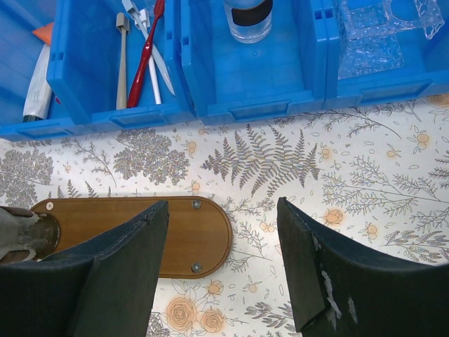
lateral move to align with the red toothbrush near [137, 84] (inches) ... left: 5
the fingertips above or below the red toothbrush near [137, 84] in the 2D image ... below
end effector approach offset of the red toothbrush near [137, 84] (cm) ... 28
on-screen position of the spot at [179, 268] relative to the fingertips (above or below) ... below
